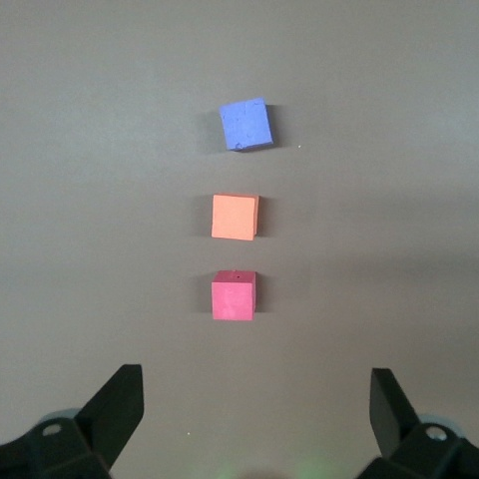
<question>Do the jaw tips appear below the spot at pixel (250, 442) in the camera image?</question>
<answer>Nope.</answer>
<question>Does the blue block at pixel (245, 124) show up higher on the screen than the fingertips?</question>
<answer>Yep.</answer>
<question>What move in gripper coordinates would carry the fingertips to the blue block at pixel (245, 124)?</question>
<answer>Left: 0.038 m, up: 0.191 m and forward: 0.374 m.</answer>
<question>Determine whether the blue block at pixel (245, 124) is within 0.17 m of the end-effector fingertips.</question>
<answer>Nope.</answer>
